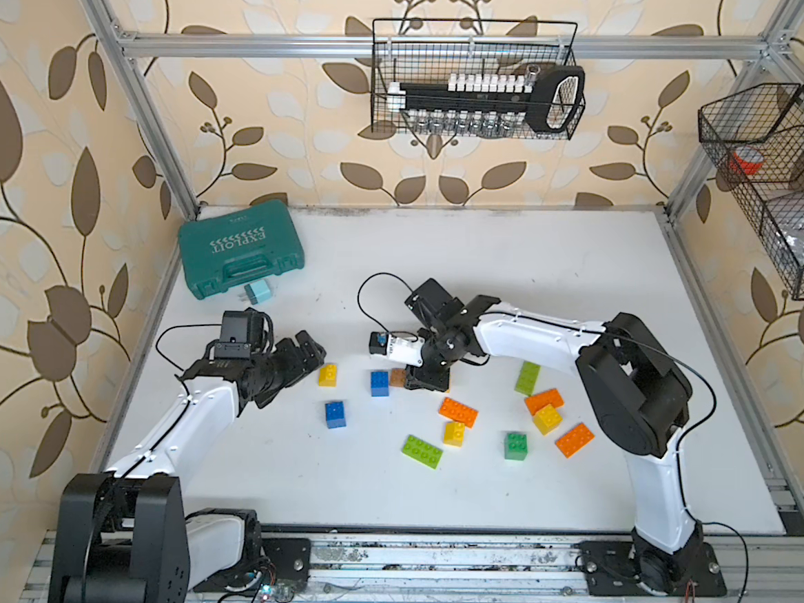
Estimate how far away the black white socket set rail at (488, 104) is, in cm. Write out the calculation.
Edge pixels: (486, 73), (490, 136)
Actual span ≈ 11.0 cm
Span in pixels = √((490 − 486)² + (136 − 73)²) = 63 px
Focal length ≈ 510 px
Distance = focal length × actual span ÷ span in pixels = 510 × 11.0 ÷ 63 = 89.0 cm
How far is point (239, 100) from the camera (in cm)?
104.7
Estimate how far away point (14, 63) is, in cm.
71.6
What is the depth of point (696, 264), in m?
1.19
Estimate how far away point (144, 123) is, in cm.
104.4
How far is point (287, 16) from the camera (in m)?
0.91
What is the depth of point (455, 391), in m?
0.94
